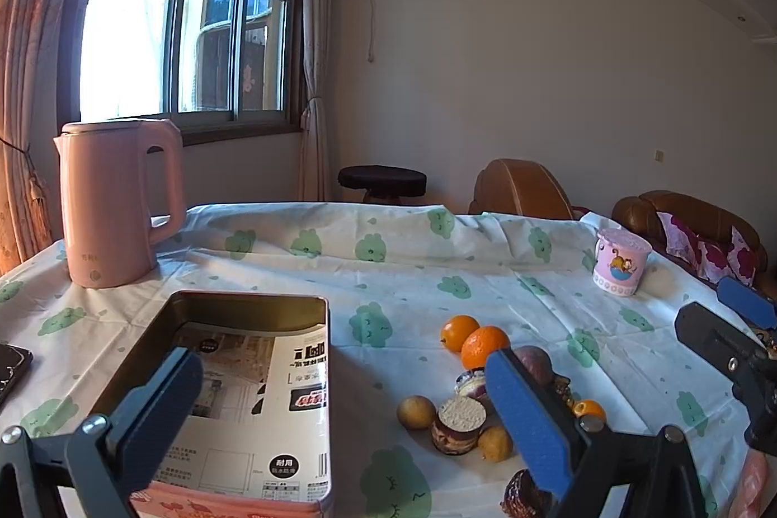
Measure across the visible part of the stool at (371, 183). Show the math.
Real size ~ 57.2 cm
Edge pixels: (338, 181), (425, 188)
Size in the image = sqrt((425 - 338)**2 + (188 - 181)**2) = 87 px
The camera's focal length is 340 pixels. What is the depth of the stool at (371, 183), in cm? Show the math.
Distance = focal length * real size / size in the image = 340 * 57.2 / 87 = 223.5 cm
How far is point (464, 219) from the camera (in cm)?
53.7
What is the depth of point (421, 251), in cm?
49.0
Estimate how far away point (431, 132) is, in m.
2.41
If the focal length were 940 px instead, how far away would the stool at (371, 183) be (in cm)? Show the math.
Distance = focal length * real size / size in the image = 940 * 57.2 / 87 = 618.0 cm
